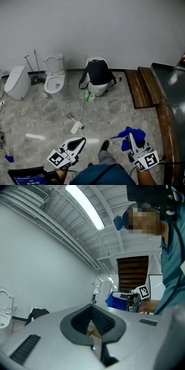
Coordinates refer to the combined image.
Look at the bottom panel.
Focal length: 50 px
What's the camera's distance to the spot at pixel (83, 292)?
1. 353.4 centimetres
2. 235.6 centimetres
2. 235.6 centimetres

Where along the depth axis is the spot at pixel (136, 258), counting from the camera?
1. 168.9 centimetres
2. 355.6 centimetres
1. 168.9 centimetres

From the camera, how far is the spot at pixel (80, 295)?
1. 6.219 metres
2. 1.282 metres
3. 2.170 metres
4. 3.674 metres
3. 2.170 metres

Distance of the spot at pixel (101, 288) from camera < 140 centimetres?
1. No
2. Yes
1. No

